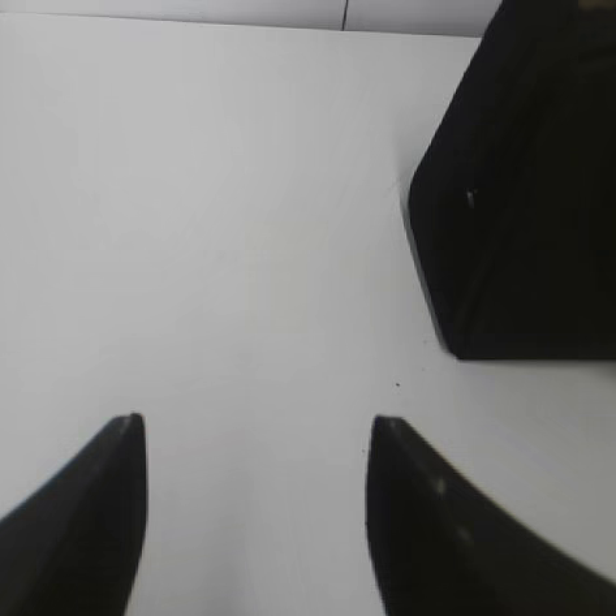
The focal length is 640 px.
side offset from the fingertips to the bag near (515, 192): right: 13.9 cm
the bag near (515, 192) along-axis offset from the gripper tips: 24.1 cm
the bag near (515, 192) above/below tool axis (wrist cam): up: 0.2 cm
